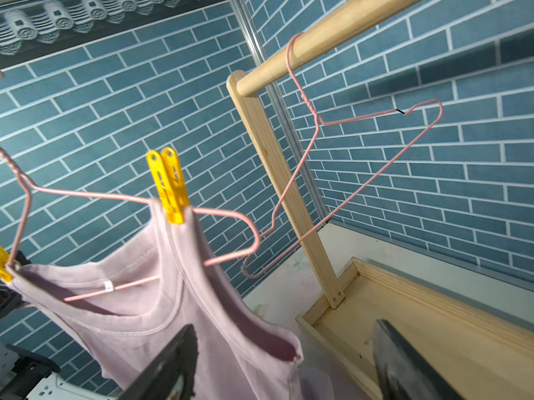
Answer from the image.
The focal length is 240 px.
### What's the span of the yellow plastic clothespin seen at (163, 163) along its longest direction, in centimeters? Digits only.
5

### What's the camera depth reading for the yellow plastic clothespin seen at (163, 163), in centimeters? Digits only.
18

